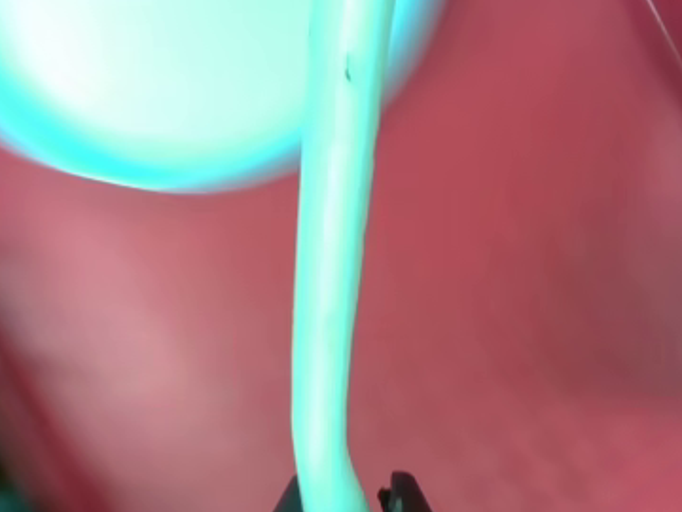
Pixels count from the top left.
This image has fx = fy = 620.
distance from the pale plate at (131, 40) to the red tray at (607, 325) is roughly 0.21 m
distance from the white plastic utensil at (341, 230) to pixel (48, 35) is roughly 0.22 m
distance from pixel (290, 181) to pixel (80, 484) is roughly 0.14 m
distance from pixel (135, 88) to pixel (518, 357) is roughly 0.18 m
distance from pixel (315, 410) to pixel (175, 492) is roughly 0.19 m
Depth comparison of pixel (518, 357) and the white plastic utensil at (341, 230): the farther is pixel (518, 357).
